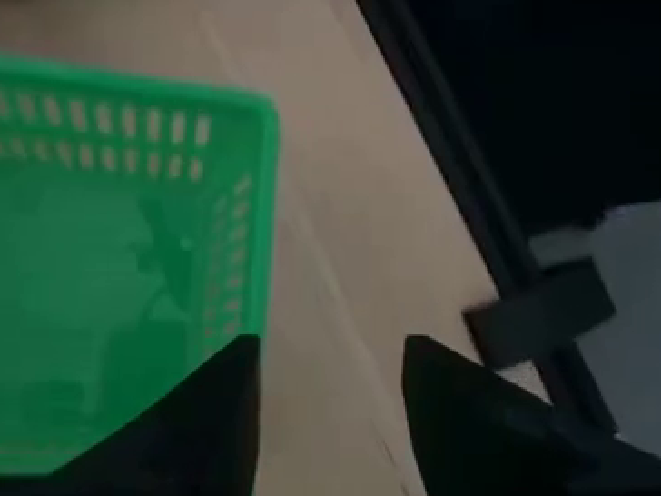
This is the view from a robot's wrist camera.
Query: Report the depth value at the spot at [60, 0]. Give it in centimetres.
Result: 20.9
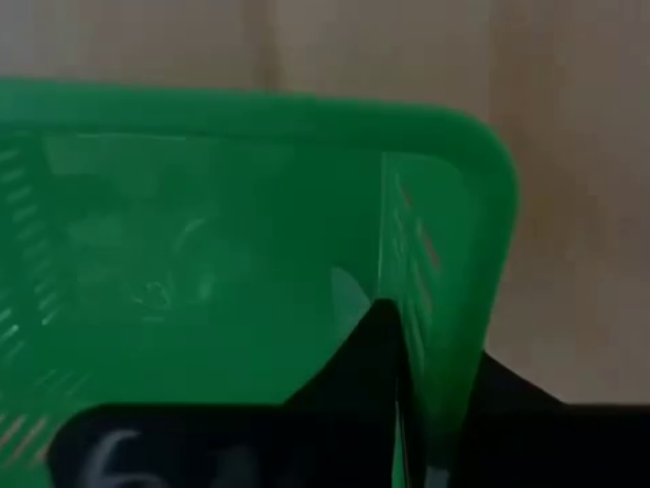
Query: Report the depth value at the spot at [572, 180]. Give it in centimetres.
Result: 10.2
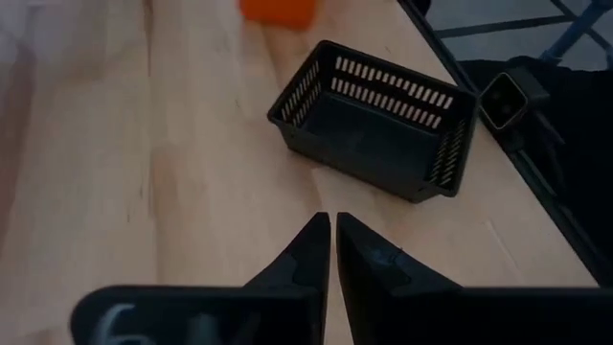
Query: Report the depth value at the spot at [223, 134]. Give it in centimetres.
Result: 30.4
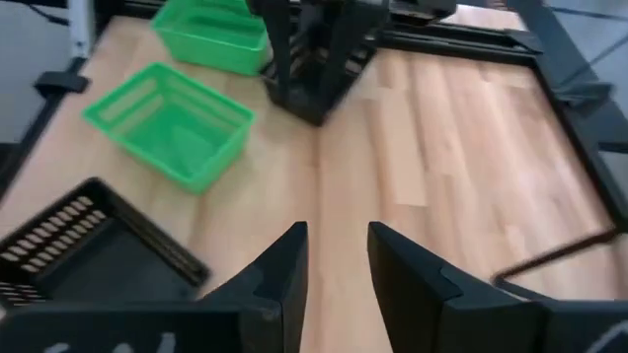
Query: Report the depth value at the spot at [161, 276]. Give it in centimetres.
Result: 30.9
